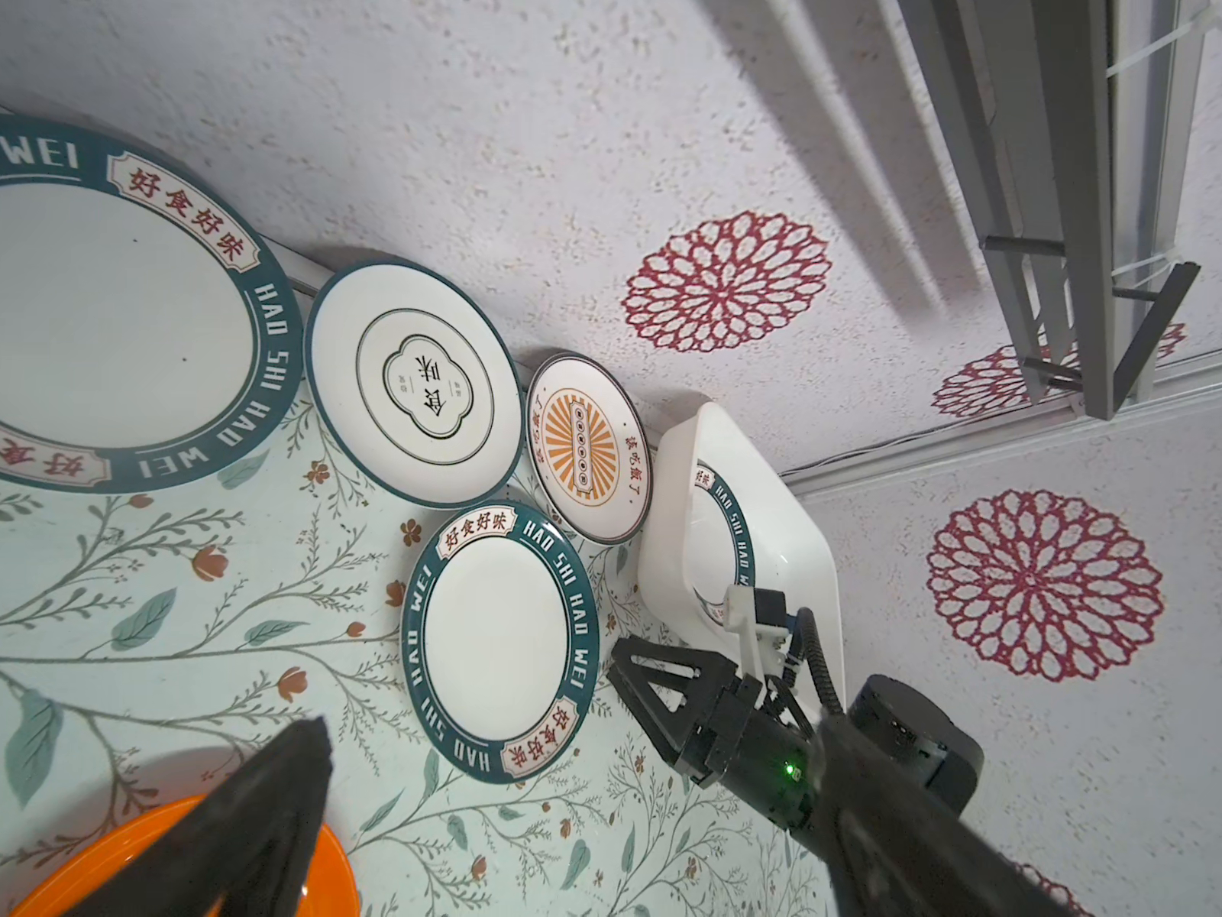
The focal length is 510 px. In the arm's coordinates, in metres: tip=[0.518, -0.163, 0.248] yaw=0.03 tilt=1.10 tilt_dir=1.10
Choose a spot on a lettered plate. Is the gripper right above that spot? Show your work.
Lettered plate: pixel (88, 329)
Where the gripper would land: (217, 725)
Offset right in the picture: about -0.099 m
Offset up in the picture: about 0.170 m
Picture right, in the arm's axes = (cos(yaw), sin(yaw)) = (cos(0.03), sin(0.03)) = (1.000, 0.030)
Picture up, in the arm's axes = (-sin(yaw), cos(yaw)) = (-0.030, 1.000)
Move = offset right * picture right + offset up * picture up = -0.099 * (1.000, 0.030) + 0.170 * (-0.030, 1.000) = (-0.104, 0.167) m
Goal = tip + move = (0.518, -0.163) + (-0.104, 0.167) = (0.414, 0.004) m
Length of the move = sqrt((-0.104)^2 + 0.167^2) = 0.197 m
Lined up (within 0.02 m)? 0.197 >= 0.02, so no
